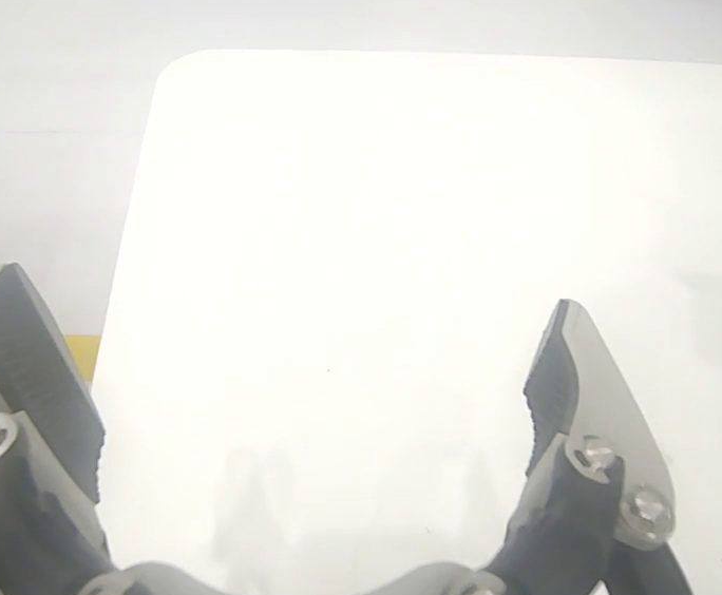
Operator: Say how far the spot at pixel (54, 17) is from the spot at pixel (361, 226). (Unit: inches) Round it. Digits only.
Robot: 71
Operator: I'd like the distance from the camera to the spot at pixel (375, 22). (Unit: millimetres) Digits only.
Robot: 1686
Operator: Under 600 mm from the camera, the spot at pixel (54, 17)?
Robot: No.
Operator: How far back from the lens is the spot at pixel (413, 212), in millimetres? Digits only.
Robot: 343
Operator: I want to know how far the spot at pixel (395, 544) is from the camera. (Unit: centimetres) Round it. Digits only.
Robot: 23
